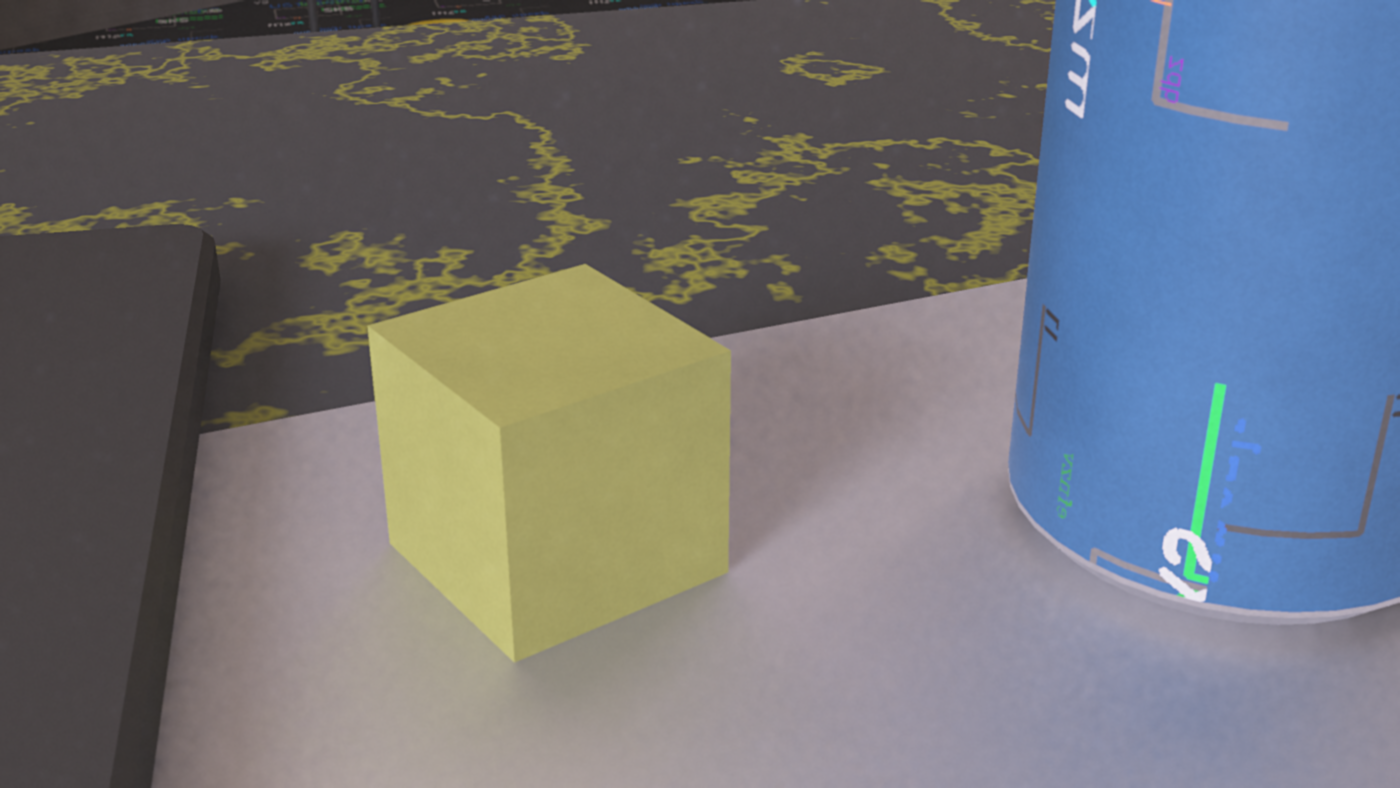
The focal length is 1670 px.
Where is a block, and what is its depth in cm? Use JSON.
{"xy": [553, 454], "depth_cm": 21.1}
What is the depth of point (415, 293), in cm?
32.6
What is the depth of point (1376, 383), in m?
0.207
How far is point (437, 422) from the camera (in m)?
0.220
